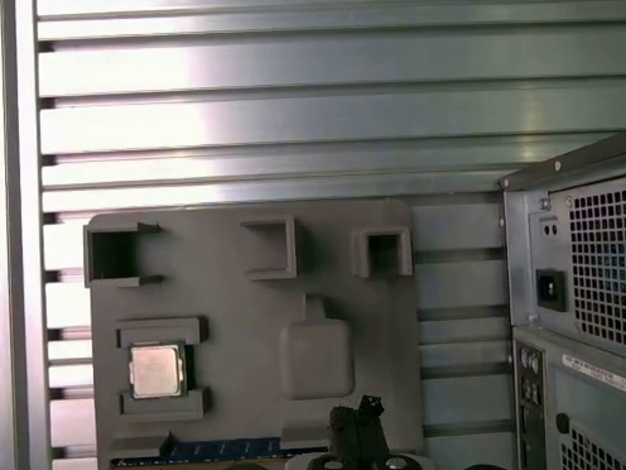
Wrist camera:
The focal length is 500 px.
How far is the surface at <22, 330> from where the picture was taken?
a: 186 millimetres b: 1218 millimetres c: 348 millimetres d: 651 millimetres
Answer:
c
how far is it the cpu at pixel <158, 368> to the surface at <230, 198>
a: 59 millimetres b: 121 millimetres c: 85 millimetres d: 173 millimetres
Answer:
b
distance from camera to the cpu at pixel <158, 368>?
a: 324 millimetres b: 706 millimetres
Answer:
a
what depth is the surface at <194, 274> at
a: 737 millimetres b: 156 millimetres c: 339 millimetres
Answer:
c
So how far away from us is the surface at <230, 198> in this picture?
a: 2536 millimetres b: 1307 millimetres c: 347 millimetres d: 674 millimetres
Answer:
c
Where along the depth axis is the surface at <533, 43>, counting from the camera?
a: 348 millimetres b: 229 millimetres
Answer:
a
